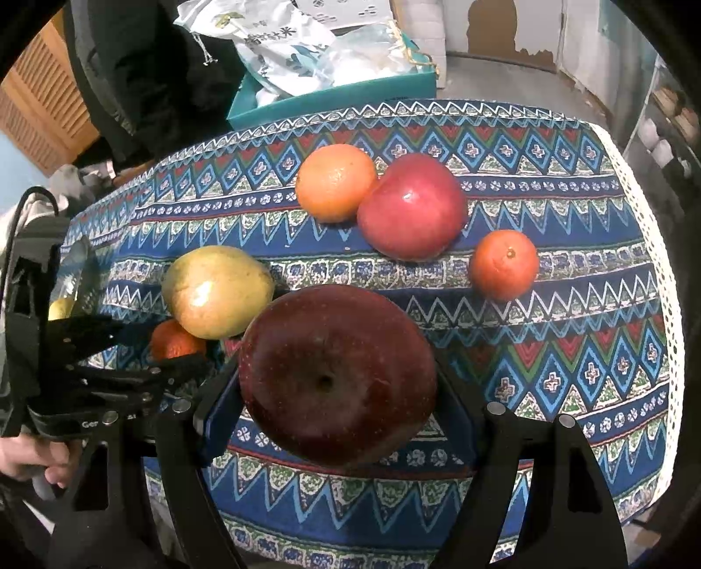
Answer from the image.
Give a pixel on a small orange, and its distance along the optical axis in mm.
Answer:
175,343, 163 mm
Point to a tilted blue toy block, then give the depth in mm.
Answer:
No tilted blue toy block visible.
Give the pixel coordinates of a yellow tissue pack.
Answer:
Not in view.
How far would I have to move to get from the large dark red apple at 337,376 to the spot at pixel 462,226 in a straight line? I need it in mm.
Answer:
Approximately 121 mm.
Find a teal box. Give the pixel, then the depth in mm.
Answer:
333,98, 343 mm
Does the small tangerine at 504,265 fall at a range of less than 200 mm from the camera? Write 1 for yes and 0 for no.
Answer:
1
